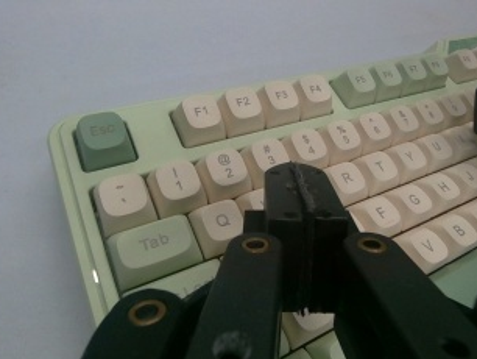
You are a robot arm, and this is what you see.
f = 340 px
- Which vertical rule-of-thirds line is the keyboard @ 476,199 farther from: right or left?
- Left.
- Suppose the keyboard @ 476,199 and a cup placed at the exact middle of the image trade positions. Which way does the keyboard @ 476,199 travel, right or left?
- Left.
